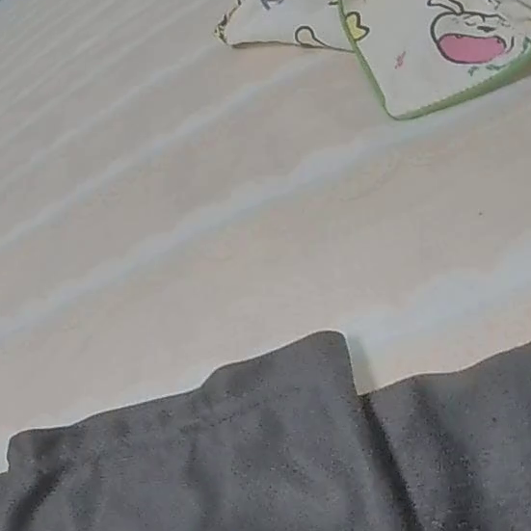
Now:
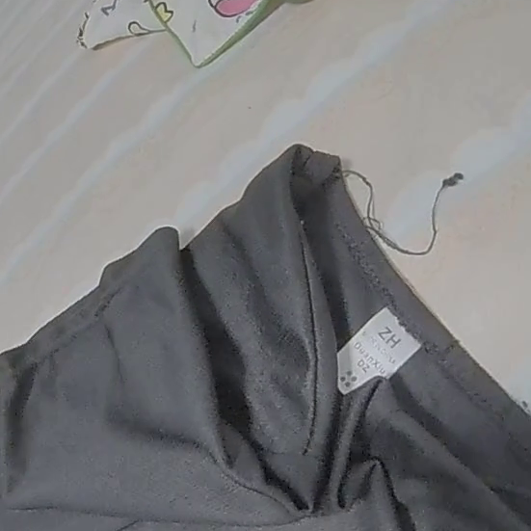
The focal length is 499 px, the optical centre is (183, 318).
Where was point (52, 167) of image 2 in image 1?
[143, 187]
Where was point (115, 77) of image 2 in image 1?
[260, 93]
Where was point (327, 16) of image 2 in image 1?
out of view
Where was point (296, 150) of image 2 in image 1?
out of view
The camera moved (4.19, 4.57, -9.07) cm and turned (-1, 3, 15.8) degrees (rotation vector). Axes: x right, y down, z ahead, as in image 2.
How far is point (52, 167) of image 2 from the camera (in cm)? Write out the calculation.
In image 1: (143, 187)
Lens distortion: too large to triangulate
Depth ≈ 34.9 cm
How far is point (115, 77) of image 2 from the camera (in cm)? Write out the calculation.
In image 1: (260, 93)
Lens distortion: too large to triangulate
Depth ≈ 33.2 cm
